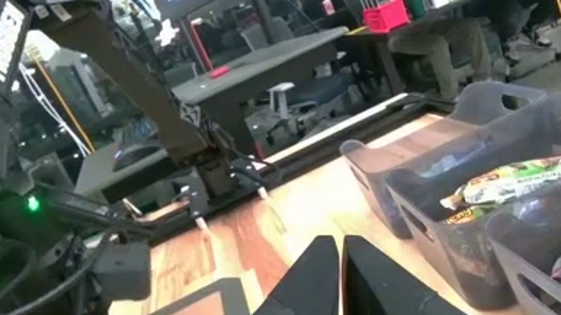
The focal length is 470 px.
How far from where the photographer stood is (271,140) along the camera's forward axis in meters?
3.188

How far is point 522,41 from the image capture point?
11.403 ft

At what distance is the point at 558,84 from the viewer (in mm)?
3030

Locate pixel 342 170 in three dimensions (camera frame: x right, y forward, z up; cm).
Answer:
(9.6, 72.5, -2.0)

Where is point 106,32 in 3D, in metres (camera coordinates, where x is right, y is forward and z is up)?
(-0.202, 0.557, 0.145)

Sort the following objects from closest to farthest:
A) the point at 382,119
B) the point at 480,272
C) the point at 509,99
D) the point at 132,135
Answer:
the point at 480,272
the point at 509,99
the point at 382,119
the point at 132,135

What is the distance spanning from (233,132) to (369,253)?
3.602ft

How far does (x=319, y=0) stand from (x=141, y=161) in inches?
103.46

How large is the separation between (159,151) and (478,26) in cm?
246.4

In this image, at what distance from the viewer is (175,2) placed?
146.2cm

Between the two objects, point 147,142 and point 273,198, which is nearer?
point 273,198

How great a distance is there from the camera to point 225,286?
536mm

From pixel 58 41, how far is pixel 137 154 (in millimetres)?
693

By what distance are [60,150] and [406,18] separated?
2.589 meters

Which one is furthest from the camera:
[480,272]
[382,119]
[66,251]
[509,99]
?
[382,119]

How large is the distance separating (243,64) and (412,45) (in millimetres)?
1723

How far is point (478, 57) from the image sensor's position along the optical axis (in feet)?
10.014

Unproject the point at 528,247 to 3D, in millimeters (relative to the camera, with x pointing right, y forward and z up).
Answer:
(161, 298, -58)

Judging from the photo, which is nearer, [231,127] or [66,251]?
[66,251]

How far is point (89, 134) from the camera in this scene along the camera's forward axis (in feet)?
11.461

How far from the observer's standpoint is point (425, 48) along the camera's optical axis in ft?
9.349

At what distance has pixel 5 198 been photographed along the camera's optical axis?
350 millimetres
